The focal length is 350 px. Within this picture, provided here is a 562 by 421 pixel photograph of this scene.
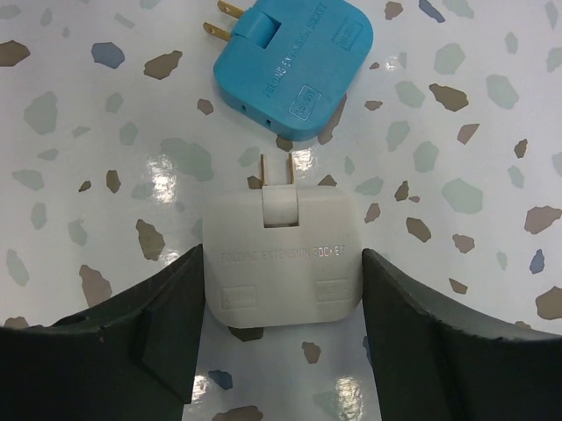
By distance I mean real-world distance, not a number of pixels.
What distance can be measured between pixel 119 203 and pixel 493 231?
0.568 feet

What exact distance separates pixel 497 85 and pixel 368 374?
0.531 ft

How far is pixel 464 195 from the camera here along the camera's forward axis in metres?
0.164

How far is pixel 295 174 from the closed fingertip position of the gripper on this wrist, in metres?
0.038

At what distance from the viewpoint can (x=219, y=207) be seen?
0.444ft

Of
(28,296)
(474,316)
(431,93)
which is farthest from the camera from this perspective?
(431,93)

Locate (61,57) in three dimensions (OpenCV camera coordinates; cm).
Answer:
(-10.5, -7.3, 15.8)

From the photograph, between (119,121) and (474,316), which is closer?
(474,316)

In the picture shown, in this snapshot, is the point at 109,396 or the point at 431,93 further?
the point at 431,93

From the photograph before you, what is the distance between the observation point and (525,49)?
0.571ft

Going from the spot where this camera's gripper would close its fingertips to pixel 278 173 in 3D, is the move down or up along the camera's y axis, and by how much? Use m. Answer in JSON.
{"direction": "up", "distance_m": 0.037}

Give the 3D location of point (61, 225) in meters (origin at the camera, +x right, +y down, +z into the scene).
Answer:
(-0.099, 0.004, 0.150)

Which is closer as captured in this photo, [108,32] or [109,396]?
[109,396]

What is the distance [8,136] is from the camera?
0.152 metres

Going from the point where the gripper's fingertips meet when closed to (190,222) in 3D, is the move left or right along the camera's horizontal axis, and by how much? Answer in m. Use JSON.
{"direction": "left", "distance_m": 0.042}

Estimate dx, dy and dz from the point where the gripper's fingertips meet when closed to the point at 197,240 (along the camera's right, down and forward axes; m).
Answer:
(-0.039, -0.007, 0.004)

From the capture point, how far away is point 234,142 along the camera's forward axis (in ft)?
0.522

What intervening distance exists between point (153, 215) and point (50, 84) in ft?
0.253

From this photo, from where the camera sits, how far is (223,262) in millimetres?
123

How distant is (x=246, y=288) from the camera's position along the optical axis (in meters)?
0.134

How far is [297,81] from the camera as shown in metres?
0.148

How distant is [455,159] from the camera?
0.543 ft

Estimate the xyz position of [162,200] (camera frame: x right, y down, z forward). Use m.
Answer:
(-0.056, -0.007, 0.154)

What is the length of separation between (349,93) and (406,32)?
0.044 metres

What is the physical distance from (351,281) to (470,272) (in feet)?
0.282

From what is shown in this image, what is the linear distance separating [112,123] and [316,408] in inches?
6.16

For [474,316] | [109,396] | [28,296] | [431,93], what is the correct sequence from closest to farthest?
[109,396]
[474,316]
[28,296]
[431,93]
